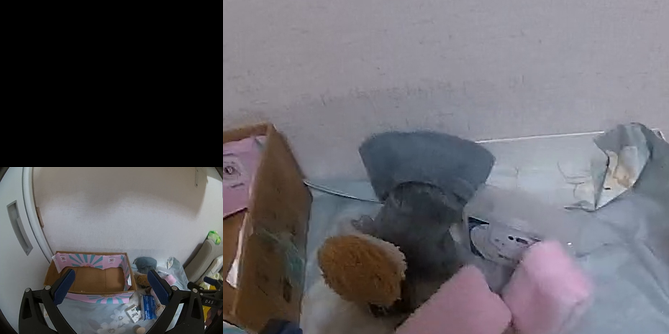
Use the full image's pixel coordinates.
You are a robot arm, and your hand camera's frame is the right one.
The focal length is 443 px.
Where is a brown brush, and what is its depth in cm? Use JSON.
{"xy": [361, 268], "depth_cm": 26.6}
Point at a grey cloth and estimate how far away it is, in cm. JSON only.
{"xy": [426, 175], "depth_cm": 32.3}
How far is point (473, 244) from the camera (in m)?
0.320
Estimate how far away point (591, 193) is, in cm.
37.3
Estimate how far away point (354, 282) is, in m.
0.269
